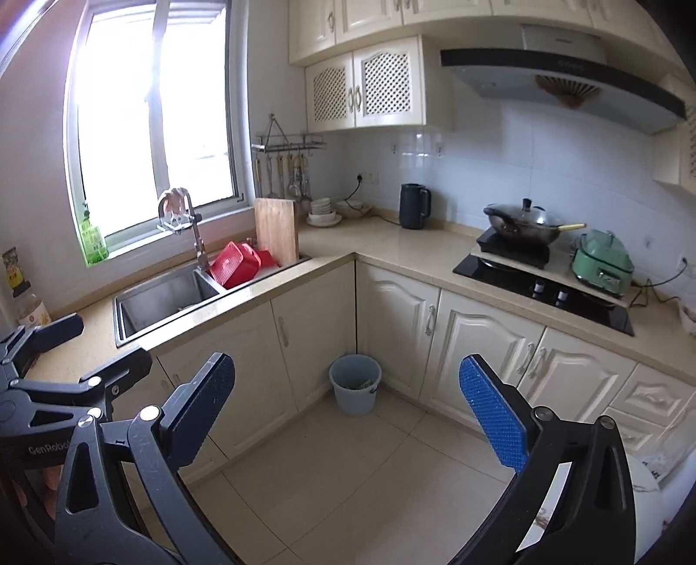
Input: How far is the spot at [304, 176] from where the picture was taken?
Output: 147.3 cm
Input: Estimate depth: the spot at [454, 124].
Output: 108.6 cm
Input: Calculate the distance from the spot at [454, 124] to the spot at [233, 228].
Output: 125.0 cm
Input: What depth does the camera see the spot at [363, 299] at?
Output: 118.5 cm
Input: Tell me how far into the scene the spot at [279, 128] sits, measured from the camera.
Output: 125.1 cm
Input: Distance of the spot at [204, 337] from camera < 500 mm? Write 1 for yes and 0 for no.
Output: 0
